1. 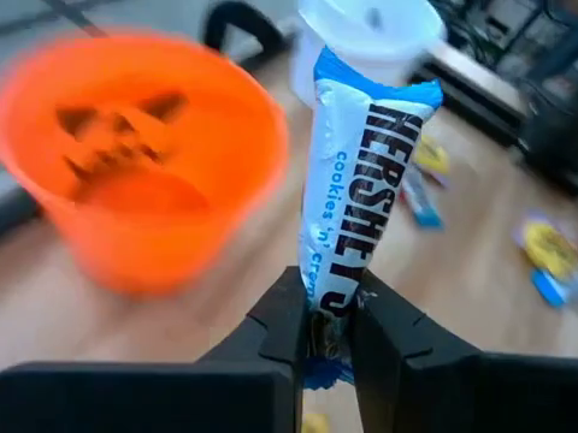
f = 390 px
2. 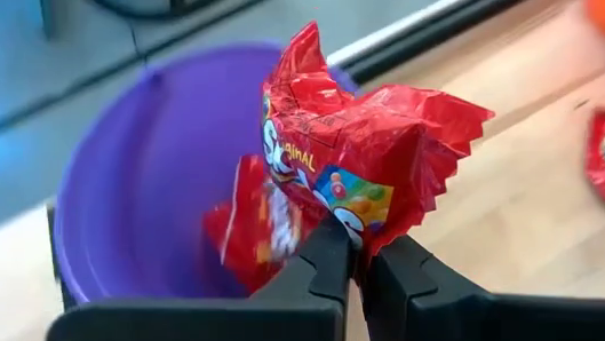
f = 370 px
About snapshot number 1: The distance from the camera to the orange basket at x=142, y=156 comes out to 11.8 inches.
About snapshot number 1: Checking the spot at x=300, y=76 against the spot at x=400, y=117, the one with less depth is the spot at x=400, y=117.
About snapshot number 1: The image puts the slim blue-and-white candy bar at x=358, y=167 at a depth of 3.3 inches.
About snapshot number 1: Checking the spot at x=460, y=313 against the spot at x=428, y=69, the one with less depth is the spot at x=460, y=313.
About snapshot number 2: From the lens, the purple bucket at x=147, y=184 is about 9.0 inches away.
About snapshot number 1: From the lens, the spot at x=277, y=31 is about 17.8 inches away.
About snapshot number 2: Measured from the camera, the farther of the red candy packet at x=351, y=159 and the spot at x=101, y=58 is the spot at x=101, y=58.
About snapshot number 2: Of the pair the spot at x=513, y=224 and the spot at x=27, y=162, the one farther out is the spot at x=27, y=162.
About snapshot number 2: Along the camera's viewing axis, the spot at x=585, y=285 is 8.3 inches out.
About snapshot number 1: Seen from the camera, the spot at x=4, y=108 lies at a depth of 7.2 inches.
